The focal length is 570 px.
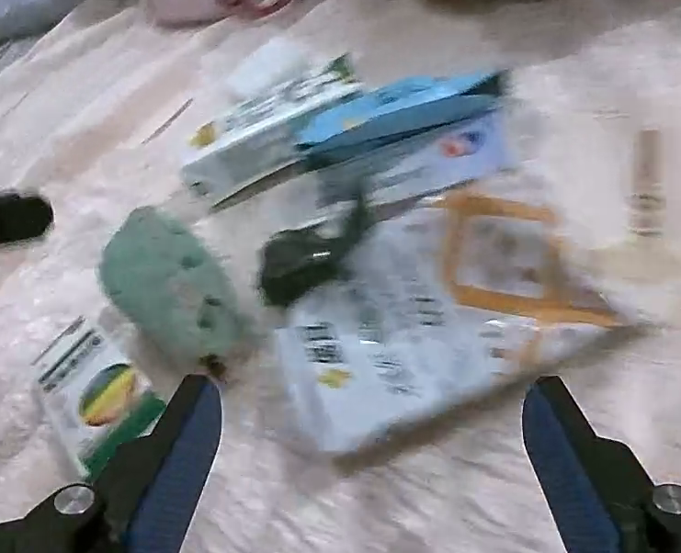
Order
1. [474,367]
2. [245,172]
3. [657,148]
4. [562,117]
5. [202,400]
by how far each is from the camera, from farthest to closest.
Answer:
1. [245,172]
2. [562,117]
3. [657,148]
4. [474,367]
5. [202,400]

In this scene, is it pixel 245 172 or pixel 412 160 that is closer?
pixel 412 160

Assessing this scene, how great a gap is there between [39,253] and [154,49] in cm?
28.9

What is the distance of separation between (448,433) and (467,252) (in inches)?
2.52

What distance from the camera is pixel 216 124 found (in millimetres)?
341

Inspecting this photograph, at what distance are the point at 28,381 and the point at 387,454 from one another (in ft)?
0.775

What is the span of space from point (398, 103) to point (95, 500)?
0.737 feet

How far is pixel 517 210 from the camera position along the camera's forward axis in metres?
0.194

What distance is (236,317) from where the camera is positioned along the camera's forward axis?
0.820ft

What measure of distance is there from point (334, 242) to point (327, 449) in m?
0.081

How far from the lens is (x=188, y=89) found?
485 mm

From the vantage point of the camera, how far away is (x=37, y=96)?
2.122 feet

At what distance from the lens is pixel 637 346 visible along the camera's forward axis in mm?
175

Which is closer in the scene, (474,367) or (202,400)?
(202,400)

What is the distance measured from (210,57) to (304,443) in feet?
1.322

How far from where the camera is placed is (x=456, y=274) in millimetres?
199

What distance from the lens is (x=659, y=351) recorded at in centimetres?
17.0

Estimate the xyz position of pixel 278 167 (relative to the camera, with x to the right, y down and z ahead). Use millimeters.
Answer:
(-38, -65, 334)

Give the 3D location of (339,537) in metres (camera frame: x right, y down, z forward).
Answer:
(-0.001, 0.088, 0.177)

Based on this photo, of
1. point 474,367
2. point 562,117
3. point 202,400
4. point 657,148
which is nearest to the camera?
point 202,400

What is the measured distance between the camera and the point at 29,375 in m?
0.311

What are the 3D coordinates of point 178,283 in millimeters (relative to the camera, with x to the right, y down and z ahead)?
(-71, 4, 243)
